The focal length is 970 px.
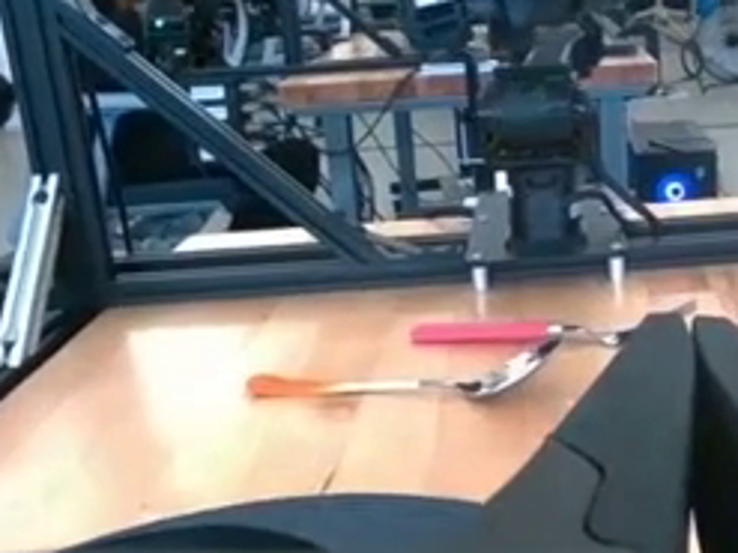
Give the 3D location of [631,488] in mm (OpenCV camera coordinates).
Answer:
(18, 14, 64)

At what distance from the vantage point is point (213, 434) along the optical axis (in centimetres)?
58.2

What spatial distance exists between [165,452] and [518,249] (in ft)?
1.016

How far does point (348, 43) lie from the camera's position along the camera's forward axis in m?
2.380

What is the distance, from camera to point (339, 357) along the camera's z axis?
665mm

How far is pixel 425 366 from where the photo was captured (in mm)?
632

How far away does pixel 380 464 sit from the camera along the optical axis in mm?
520

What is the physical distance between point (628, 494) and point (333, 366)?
59.5 centimetres

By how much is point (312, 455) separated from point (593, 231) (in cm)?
33.1

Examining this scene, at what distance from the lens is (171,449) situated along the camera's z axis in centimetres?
57.3

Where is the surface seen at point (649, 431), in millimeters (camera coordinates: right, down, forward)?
(21, 12, 72)

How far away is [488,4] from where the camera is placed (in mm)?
599

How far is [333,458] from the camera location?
0.535m

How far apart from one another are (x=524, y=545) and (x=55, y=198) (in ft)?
2.462

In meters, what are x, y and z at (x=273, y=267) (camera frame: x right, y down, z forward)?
(-0.070, -0.008, 0.807)

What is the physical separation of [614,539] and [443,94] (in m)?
1.852

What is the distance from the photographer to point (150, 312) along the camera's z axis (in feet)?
2.632
